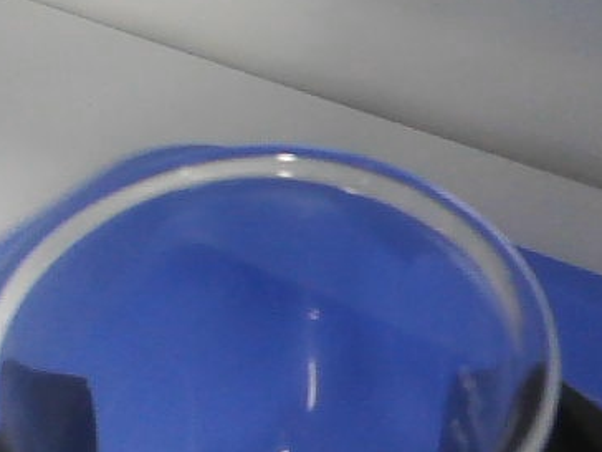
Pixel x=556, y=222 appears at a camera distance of 341 mm.
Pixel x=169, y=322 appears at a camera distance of 243 mm.
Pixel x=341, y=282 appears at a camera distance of 127 mm.
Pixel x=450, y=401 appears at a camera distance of 106 mm.
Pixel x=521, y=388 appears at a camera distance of 96 mm.
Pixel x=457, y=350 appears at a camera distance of 111 mm.
